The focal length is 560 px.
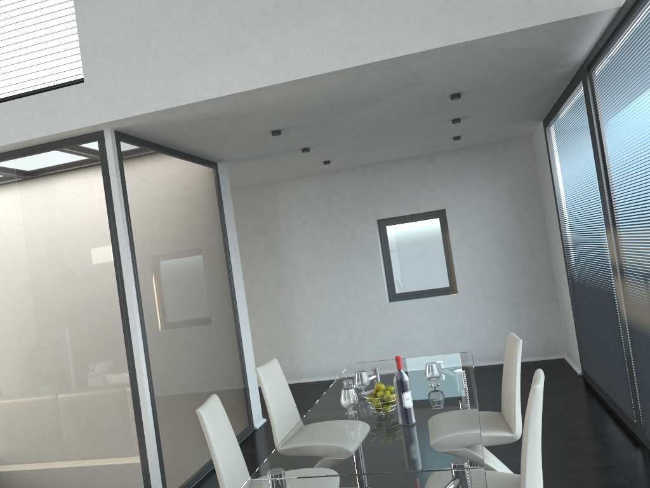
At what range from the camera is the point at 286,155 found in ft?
19.2

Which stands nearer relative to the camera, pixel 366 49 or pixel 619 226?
pixel 366 49

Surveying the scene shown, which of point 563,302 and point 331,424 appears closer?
point 331,424

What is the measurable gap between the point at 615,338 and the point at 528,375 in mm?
2028

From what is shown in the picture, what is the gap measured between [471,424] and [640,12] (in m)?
2.19

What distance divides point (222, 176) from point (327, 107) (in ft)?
6.34

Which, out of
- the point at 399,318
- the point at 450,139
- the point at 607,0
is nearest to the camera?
the point at 607,0

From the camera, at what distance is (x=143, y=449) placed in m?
3.90

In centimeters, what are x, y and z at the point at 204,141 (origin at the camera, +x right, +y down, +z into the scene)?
(-101, -86, 471)

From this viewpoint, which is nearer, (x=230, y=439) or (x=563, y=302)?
(x=230, y=439)

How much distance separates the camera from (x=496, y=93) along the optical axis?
178 inches

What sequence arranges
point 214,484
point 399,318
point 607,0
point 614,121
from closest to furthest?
point 607,0 < point 614,121 < point 214,484 < point 399,318

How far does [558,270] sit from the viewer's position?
6358 millimetres

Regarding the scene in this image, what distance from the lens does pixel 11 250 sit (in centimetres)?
416

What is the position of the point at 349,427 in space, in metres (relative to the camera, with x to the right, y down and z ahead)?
(0.12, 0.91, 2.79)

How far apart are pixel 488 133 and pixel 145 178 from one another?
12.4ft

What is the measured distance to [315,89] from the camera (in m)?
3.74

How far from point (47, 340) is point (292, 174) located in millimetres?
3767

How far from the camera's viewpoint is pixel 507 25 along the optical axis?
10.4 feet

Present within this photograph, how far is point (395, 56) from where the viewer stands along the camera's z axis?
3332mm

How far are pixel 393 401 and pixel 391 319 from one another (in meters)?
4.39

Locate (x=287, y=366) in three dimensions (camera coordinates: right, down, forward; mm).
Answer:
(-500, 1654, 7579)

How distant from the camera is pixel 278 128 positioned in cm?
465
